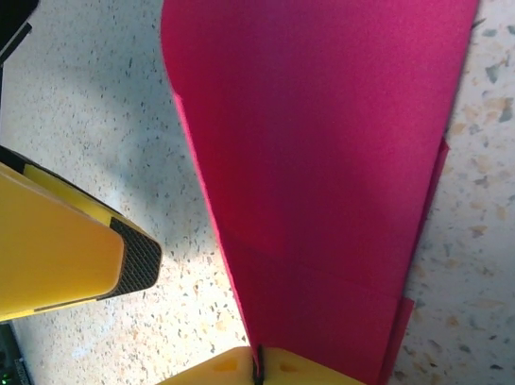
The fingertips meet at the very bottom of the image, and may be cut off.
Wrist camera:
lateral and vertical end effector move to the pink sheet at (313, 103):
14 millimeters to the right and 59 millimeters up
the pink sheet depth along approach from fingertips:
36 millimeters
